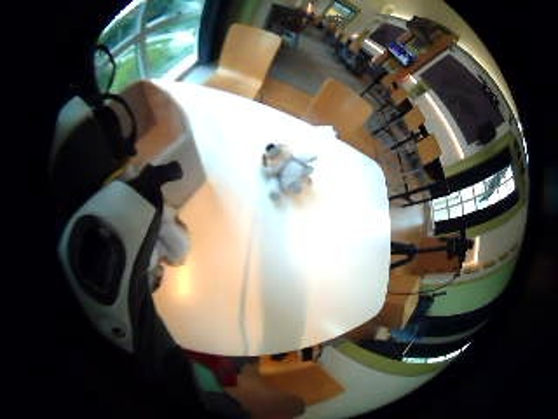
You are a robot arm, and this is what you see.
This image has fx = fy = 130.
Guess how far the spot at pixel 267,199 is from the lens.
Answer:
33.9 cm
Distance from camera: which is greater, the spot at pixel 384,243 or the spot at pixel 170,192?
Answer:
the spot at pixel 384,243
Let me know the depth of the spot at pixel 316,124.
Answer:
81.8 cm
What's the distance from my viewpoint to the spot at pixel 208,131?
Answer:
34.4 cm
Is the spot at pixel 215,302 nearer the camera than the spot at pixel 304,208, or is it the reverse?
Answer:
the spot at pixel 215,302
